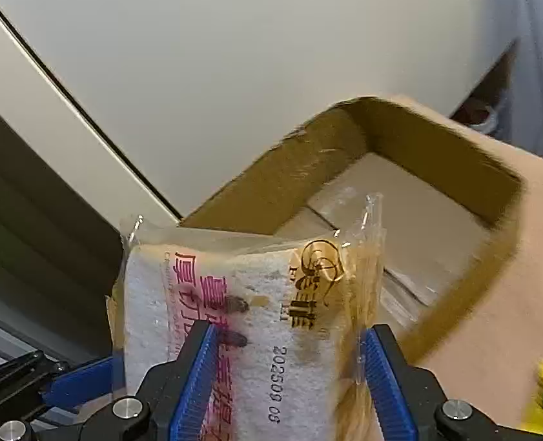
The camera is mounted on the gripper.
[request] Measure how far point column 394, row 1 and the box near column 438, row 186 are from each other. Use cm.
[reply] 21.9 cm
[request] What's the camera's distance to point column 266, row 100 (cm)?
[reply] 32.4 cm
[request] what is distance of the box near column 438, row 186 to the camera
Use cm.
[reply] 28.2 cm
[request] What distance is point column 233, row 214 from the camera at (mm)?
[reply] 304 mm
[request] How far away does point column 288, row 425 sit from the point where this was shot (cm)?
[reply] 10.5 cm
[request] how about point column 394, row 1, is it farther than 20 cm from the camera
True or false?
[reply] true
